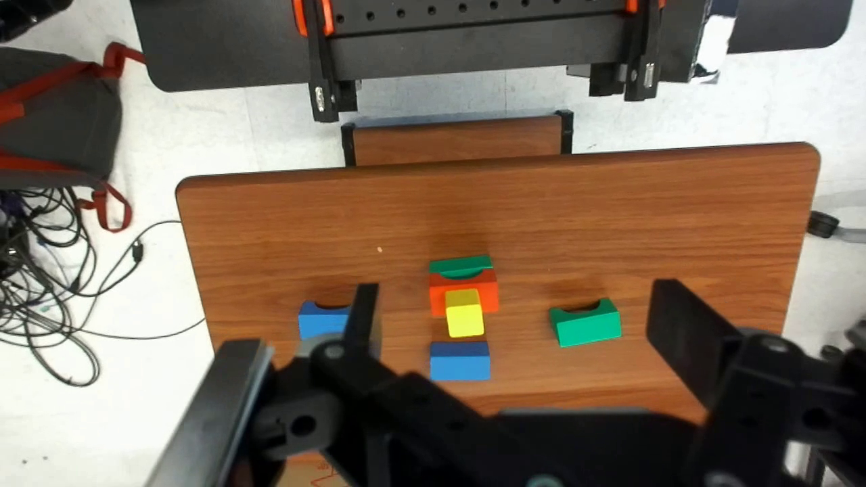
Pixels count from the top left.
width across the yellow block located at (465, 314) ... 1.2 inches.
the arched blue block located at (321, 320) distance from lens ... 18.9 inches.
